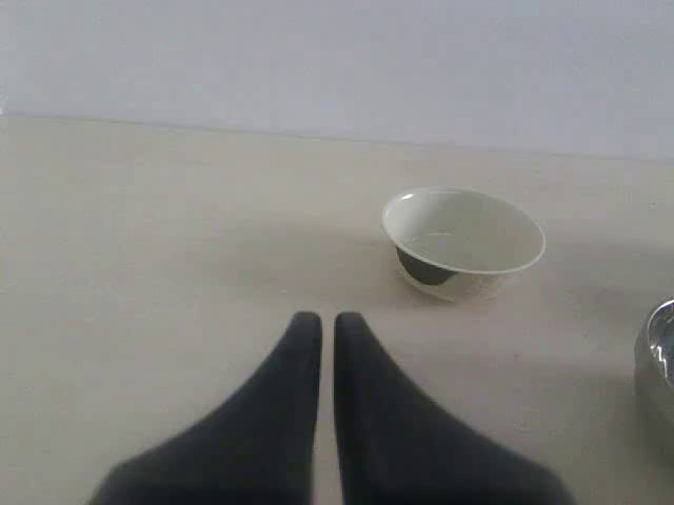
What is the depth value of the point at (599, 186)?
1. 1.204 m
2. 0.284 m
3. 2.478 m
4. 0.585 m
4
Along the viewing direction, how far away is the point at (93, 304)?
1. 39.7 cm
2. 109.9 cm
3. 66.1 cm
1
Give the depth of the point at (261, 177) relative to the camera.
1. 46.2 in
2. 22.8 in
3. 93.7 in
2
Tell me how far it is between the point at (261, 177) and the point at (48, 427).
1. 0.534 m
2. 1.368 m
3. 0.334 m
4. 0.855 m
3
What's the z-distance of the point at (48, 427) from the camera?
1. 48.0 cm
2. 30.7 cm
2
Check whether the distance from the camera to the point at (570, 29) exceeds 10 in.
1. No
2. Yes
2
